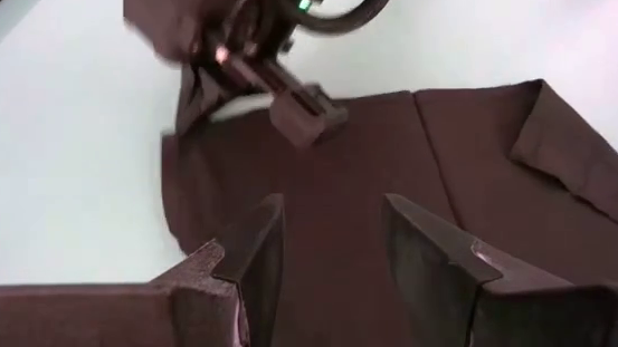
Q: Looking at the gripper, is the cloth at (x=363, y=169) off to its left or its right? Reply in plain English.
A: To bring the tool in line with the cloth at (x=363, y=169), nudge it right.
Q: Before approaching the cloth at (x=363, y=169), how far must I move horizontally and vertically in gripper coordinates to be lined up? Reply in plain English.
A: In the gripper frame, pointing the fingers straight at the cloth at (x=363, y=169) calls for a shift of 0.044m right and 0.064m down.
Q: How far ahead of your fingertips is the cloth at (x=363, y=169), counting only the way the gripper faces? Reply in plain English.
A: In the gripper's forward direction, the gap from the tips to the cloth at (x=363, y=169) measures 0.186m.
